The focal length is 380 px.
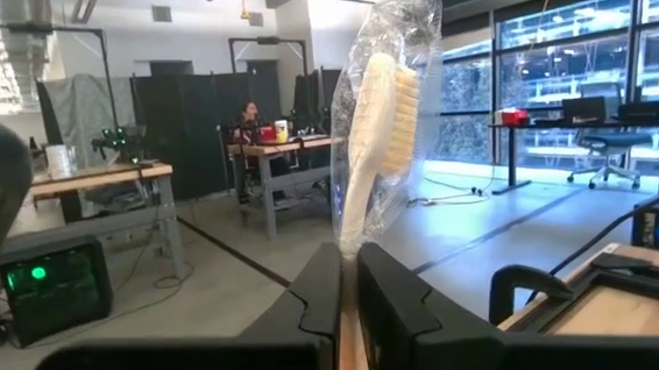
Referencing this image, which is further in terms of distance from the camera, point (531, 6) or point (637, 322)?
point (531, 6)

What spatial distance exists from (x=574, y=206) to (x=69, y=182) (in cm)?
395.4

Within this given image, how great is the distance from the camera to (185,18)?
4.442m

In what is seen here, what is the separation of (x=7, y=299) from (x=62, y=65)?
8.411 feet

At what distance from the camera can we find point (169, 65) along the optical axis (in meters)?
4.394

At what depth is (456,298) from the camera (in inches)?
84.25

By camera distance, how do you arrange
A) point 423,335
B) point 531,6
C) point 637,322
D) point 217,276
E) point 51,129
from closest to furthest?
point 423,335 < point 637,322 < point 217,276 < point 51,129 < point 531,6

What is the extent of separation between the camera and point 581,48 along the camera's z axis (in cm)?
397.4

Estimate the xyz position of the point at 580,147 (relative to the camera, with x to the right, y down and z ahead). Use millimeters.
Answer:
(2466, -372, 3775)

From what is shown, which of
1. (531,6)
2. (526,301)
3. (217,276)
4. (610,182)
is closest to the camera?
(526,301)

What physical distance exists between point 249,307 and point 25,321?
128.3cm

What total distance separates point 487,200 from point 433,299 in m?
4.118

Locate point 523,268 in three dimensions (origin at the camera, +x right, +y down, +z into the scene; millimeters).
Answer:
(261, 112, 514)

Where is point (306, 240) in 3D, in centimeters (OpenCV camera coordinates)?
(-20.6, 49.2, 334.9)

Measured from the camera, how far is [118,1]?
4075mm

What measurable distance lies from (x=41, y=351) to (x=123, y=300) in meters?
0.549

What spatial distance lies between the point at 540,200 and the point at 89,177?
3.829 metres

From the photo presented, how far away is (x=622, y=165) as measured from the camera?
12.026 feet

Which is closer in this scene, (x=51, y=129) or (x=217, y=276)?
(x=217, y=276)

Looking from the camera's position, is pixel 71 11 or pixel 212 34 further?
pixel 212 34

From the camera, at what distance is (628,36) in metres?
3.674

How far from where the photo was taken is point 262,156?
10.591 feet

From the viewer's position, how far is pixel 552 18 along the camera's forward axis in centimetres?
413.6
